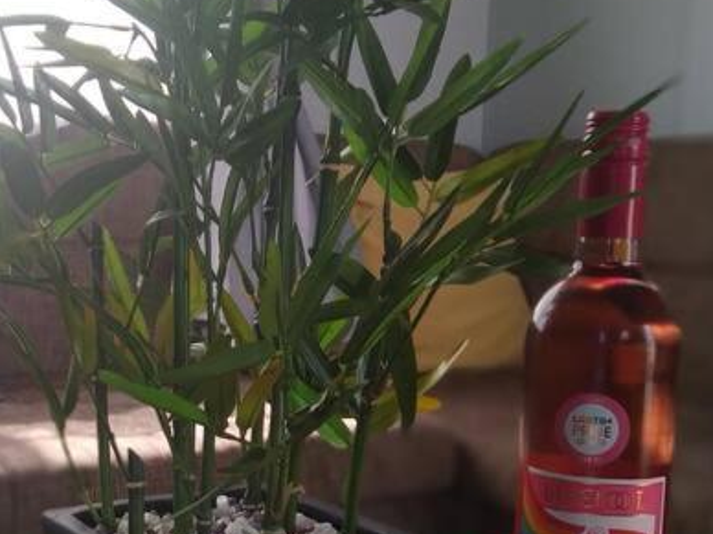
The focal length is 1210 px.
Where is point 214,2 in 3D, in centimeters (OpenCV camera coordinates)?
(-6, -11, 53)

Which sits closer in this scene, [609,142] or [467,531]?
[609,142]

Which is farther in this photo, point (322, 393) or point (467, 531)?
point (467, 531)

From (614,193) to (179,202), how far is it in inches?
8.2

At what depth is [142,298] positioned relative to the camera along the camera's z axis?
0.59 m

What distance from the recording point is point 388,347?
1.81 feet

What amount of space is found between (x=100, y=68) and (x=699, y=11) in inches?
96.2

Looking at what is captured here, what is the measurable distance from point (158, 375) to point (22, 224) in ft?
0.33

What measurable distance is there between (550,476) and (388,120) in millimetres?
223

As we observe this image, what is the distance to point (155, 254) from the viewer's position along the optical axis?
58 centimetres

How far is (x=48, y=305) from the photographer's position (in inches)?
22.9

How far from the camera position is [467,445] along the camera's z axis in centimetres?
187

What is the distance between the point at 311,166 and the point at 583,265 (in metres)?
0.48

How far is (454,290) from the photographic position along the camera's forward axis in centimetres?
233

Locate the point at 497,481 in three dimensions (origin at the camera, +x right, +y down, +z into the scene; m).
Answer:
(0.21, 0.32, 1.82)

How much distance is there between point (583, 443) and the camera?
2.11 ft

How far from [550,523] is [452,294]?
1.70 metres

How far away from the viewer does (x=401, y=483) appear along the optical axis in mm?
1798

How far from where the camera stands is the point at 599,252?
650 mm

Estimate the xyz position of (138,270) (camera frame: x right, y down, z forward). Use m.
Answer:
(-0.11, 0.00, 0.59)

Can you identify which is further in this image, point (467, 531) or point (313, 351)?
point (467, 531)
